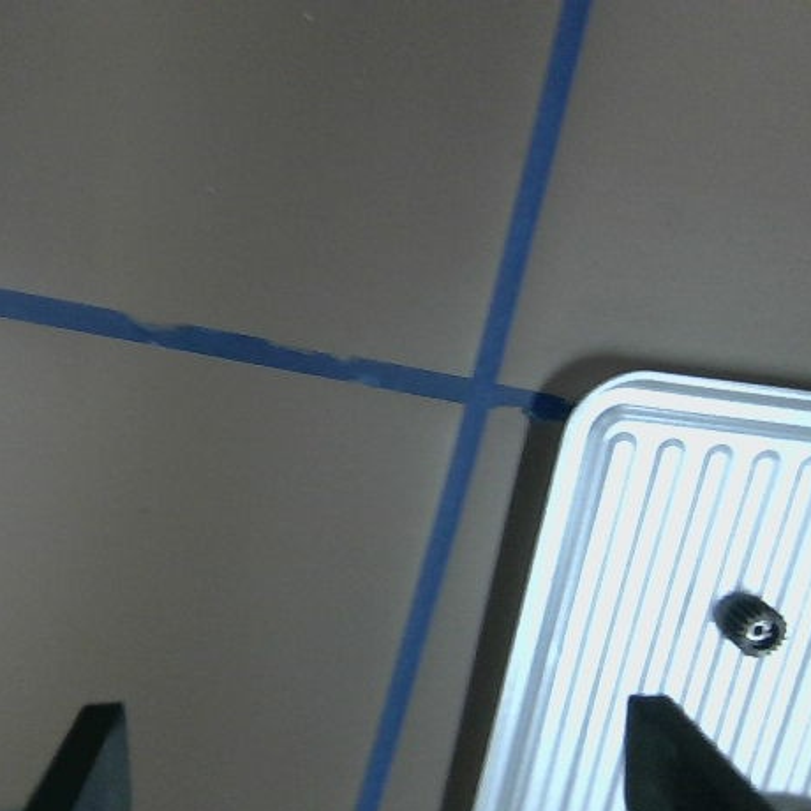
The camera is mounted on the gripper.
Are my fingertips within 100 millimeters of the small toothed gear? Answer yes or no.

no

